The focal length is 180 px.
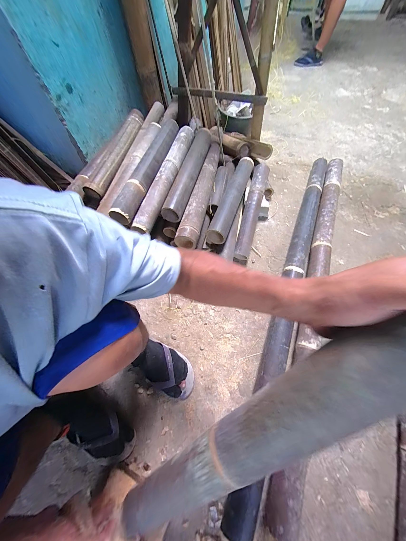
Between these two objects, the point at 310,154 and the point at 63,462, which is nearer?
the point at 63,462

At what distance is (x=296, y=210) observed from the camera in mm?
892

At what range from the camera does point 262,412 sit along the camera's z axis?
7.84 inches

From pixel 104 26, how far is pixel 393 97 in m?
1.891

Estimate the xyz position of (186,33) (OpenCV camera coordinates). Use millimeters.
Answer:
(-82, -1145, 893)

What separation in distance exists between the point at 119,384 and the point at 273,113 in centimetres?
180.1

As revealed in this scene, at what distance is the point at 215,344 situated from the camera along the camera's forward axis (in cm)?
61.7

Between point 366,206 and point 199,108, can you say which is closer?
point 366,206

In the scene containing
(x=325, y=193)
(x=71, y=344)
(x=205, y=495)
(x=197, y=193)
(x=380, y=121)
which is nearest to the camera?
(x=71, y=344)

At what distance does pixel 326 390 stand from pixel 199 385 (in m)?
0.485

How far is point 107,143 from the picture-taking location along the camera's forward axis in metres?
0.796

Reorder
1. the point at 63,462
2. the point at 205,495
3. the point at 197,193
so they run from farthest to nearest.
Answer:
the point at 197,193
the point at 63,462
the point at 205,495

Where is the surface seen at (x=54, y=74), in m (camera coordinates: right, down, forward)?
(-0.479, -0.633, 0.596)

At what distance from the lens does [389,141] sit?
111.5 centimetres

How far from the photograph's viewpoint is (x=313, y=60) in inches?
70.90

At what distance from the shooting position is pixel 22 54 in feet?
1.798

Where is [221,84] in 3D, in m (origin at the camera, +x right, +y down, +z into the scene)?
(0.136, -1.379, 1.370)

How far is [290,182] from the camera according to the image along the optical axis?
989mm

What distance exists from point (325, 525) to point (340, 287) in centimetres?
64.4

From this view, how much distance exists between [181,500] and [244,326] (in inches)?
17.31

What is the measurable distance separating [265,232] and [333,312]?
72.3 centimetres

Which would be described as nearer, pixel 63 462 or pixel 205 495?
pixel 205 495

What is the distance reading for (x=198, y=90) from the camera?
852 millimetres
